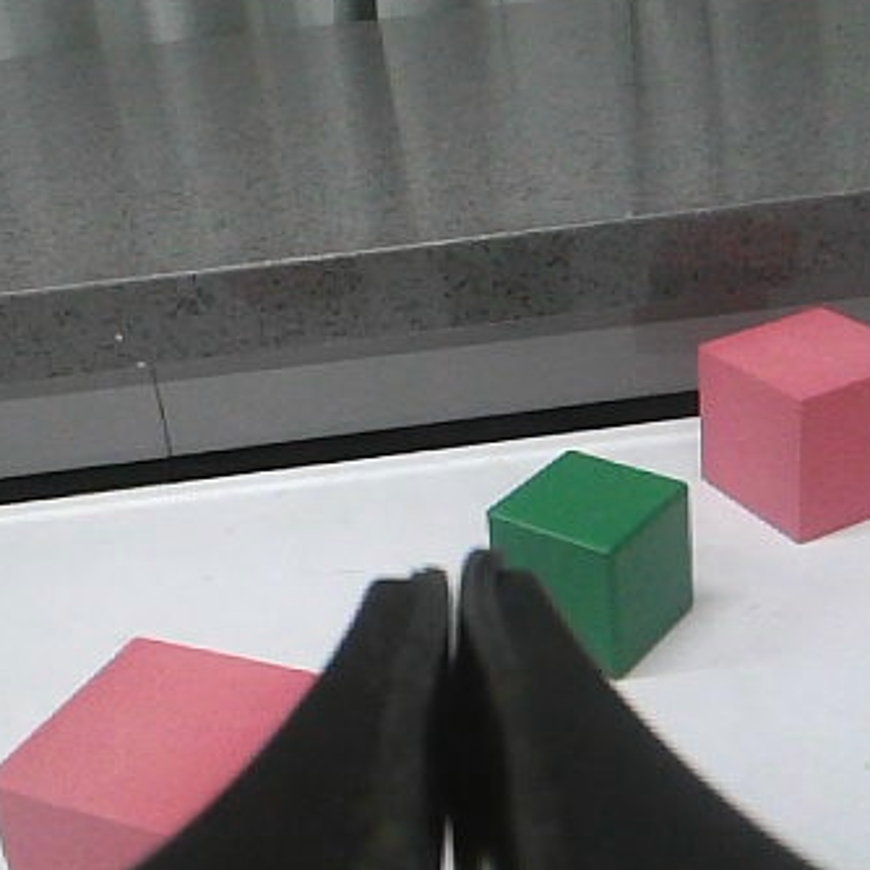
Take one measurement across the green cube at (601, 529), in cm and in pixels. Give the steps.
Real size ≈ 6.7 cm
Endpoints: (544, 467), (682, 617)
Size in the image = √((682 - 544)² + (617 - 467)²) = 204 px
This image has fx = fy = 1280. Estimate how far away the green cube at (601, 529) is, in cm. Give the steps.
Distance = focal length × real size / size in the image = 1280 × 6.7 / 204 = 42.0 cm
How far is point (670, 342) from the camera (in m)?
0.554
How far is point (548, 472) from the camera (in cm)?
43.7
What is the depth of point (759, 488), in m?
0.482
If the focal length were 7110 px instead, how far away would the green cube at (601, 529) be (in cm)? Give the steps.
Distance = focal length × real size / size in the image = 7110 × 6.7 / 204 = 233.5 cm
